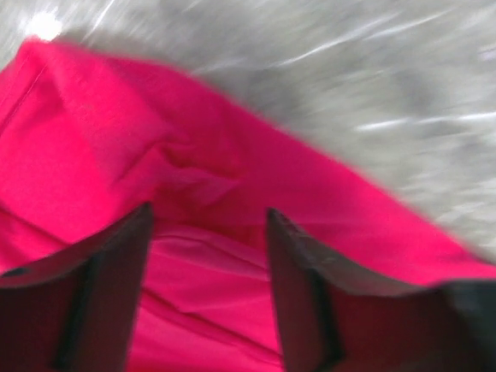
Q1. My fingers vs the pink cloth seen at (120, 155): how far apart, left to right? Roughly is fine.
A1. About 4 cm left, I think.

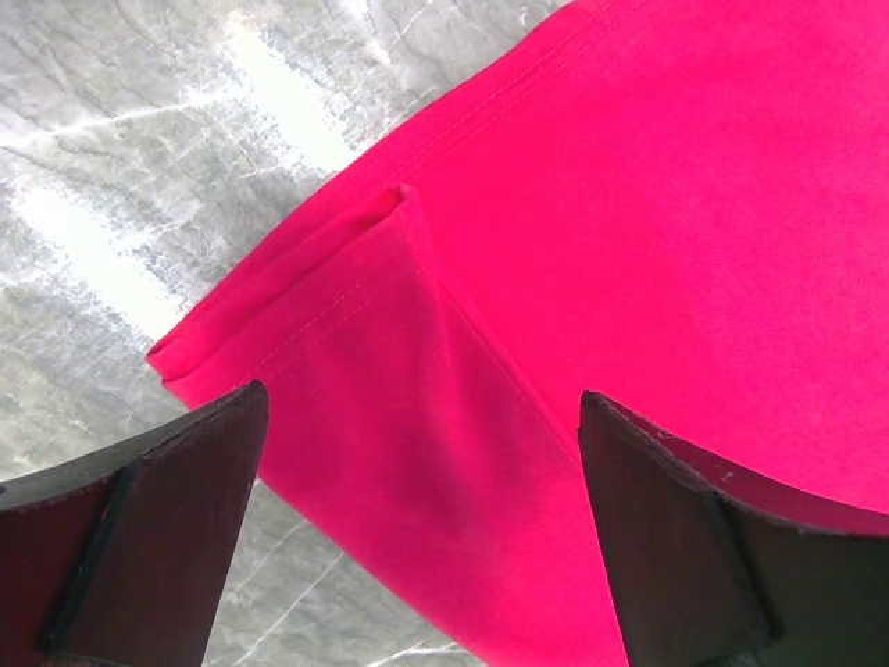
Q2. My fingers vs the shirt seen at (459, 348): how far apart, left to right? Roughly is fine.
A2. About 1 cm right, I think.

